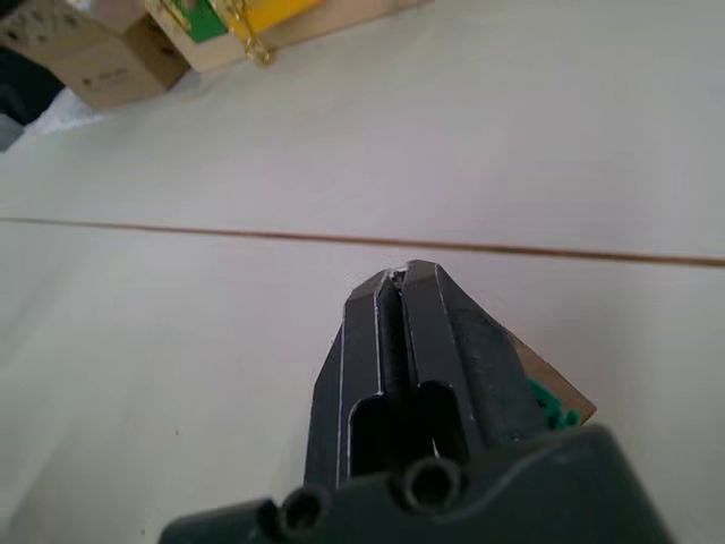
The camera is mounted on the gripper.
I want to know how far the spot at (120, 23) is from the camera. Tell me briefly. Roughly 41 centimeters from the viewpoint.
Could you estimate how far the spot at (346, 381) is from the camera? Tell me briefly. I'd estimate 7 centimeters.
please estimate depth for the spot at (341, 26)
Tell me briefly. Its depth is about 33 centimeters.
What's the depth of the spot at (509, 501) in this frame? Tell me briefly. It's 5 centimeters away.
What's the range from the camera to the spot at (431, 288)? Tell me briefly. 8 centimeters from the camera.
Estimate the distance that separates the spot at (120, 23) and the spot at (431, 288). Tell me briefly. Straight line: 47 centimeters.
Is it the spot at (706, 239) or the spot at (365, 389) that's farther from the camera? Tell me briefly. I think the spot at (706, 239).
